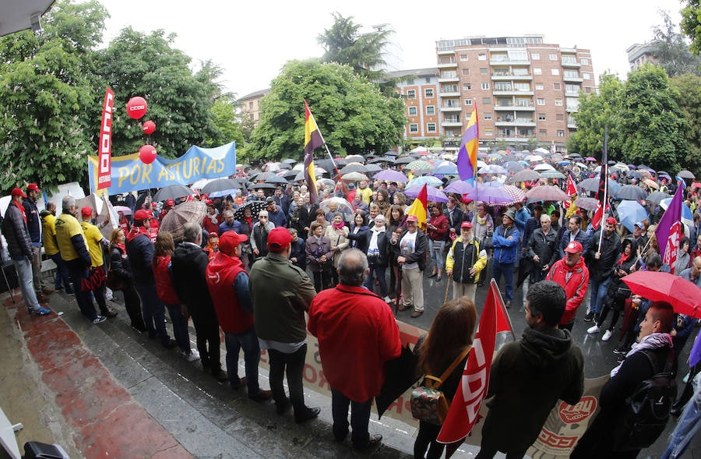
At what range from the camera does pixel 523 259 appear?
340 inches

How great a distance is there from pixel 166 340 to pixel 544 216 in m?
6.47

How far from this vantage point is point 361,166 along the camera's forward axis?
17.7m

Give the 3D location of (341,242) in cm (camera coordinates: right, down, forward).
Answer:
(-16, 24, 810)

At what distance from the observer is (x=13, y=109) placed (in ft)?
41.0

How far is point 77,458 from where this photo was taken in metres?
3.54

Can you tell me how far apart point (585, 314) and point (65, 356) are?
795cm

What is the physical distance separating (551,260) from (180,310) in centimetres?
630

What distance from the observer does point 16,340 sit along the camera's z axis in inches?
232

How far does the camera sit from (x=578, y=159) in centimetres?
3672

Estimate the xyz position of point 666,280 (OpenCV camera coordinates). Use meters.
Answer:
(2.55, 0.41, 3.60)

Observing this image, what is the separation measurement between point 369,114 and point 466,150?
25.6m

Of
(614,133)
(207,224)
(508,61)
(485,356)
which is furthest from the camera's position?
(508,61)

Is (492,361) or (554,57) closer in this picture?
(492,361)

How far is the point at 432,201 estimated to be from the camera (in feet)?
34.6

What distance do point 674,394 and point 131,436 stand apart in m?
4.07

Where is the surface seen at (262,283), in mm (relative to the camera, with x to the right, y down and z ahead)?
(-732, 449, 3723)

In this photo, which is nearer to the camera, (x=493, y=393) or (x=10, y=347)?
(x=493, y=393)

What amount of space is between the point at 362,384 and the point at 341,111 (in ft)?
94.0

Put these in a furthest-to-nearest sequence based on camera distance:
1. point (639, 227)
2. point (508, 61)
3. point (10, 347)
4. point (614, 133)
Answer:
point (508, 61) > point (614, 133) > point (639, 227) > point (10, 347)

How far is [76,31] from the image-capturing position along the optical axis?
15.8 meters

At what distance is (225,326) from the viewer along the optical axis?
424 cm

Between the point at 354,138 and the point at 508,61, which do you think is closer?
the point at 354,138
